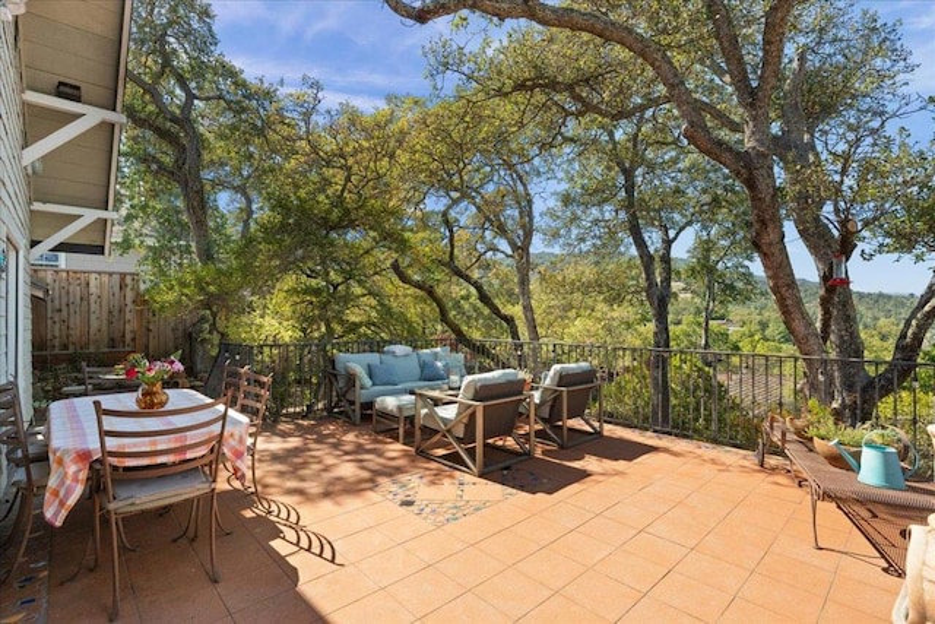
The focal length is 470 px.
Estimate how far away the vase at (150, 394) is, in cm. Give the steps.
Endpoints: (135, 398), (169, 398)
Physical size ≈ 25.3 cm
Size in pixels = 169 - 135 = 34 px
Depth = focal length × physical size / size in pixels = 470 × 25.3 / 34 = 349.7 cm
